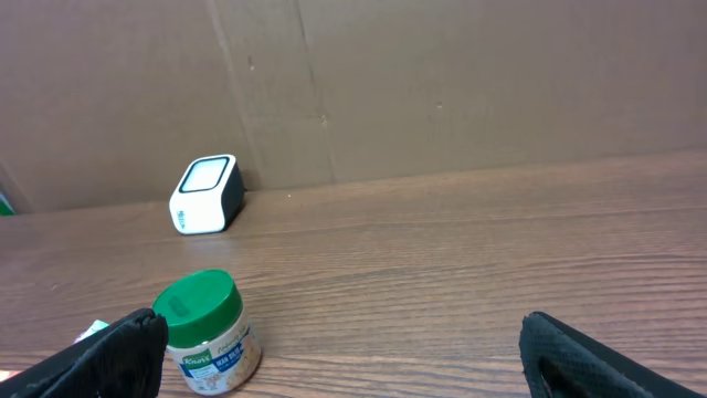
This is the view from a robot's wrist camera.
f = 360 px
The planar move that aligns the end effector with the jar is 10.6 centimetres left and 14.3 centimetres down.
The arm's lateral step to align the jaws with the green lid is 11.8 centimetres left.
